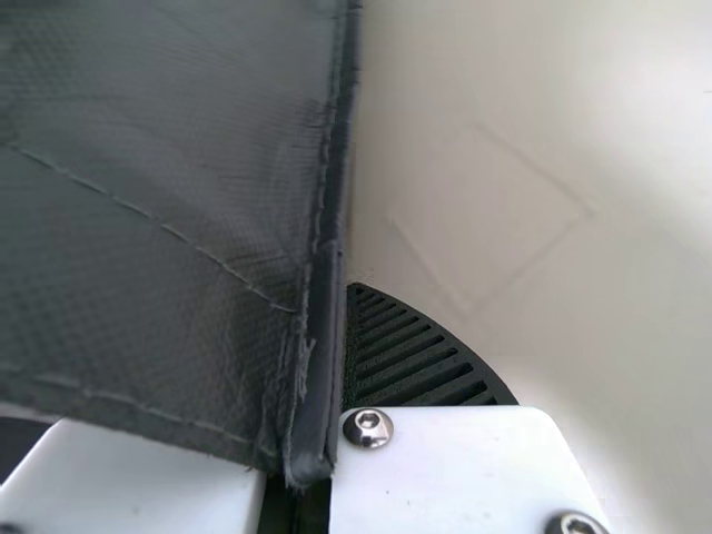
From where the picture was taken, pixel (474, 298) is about 150 mm away.
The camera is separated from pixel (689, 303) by 111 mm.
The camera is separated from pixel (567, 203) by 140 mm.
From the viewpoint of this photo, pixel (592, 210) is 134 mm away.
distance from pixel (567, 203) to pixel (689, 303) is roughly 45 mm
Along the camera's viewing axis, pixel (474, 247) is 156 mm out.
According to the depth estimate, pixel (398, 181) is 191 mm from the camera.
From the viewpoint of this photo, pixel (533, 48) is 168 mm away.
